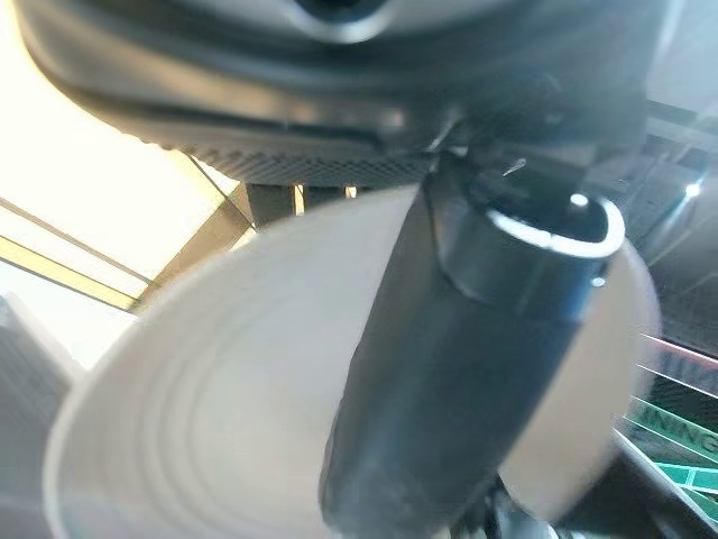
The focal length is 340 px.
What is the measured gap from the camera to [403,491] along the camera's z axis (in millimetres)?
85

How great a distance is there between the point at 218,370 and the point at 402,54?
0.098 m

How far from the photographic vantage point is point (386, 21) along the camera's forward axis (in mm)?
46

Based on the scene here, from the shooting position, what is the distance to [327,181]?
7.0 centimetres

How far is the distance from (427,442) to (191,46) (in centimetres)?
7.9

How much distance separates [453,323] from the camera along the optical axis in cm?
6.0

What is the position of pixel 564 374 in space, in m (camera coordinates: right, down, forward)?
(0.068, 0.032, 0.122)

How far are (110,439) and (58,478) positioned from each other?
0.053ft

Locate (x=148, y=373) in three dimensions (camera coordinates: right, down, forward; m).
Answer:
(-0.067, 0.026, 0.101)

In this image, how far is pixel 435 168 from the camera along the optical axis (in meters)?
0.061

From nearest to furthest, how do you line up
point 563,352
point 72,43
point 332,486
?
point 72,43, point 563,352, point 332,486

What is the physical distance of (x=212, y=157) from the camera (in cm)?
6.4

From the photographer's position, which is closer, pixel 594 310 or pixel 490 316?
pixel 490 316

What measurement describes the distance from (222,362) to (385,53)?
95 millimetres

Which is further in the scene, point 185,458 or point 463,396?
point 185,458

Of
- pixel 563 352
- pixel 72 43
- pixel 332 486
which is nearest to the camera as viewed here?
pixel 72 43

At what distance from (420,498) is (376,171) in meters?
0.080

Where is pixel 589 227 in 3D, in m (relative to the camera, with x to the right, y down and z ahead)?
(0.036, -0.010, 0.058)

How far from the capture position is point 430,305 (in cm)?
6.1

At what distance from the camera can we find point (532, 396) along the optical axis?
69mm

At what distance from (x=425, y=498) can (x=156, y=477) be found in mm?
86

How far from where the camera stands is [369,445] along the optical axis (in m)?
0.077

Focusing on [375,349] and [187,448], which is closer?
[375,349]
